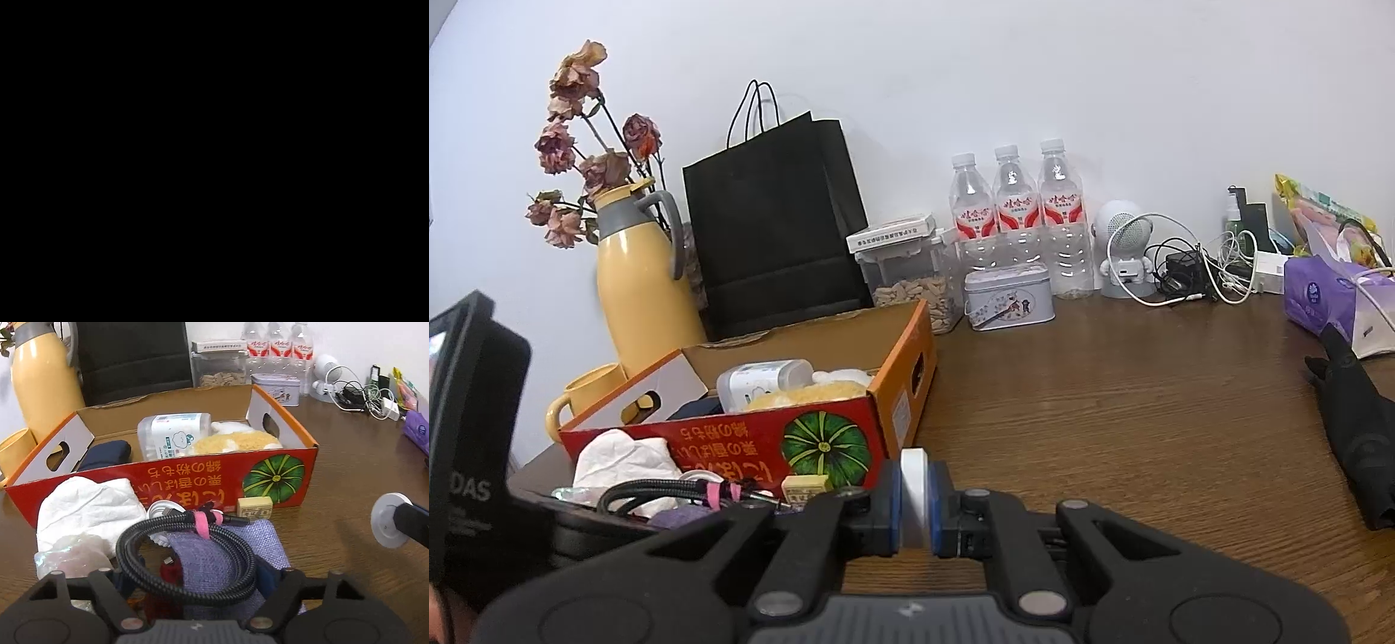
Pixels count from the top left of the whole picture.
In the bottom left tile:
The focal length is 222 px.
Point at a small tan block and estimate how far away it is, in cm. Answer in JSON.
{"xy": [254, 508], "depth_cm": 19.5}
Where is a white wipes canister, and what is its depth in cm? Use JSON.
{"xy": [174, 434], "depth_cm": 24.0}
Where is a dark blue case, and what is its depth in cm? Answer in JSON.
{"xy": [106, 456], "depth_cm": 26.7}
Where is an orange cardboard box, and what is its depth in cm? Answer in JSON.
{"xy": [275, 475], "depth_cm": 18.5}
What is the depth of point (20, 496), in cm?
18.6
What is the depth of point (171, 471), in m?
0.177
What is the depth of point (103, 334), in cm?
35.0
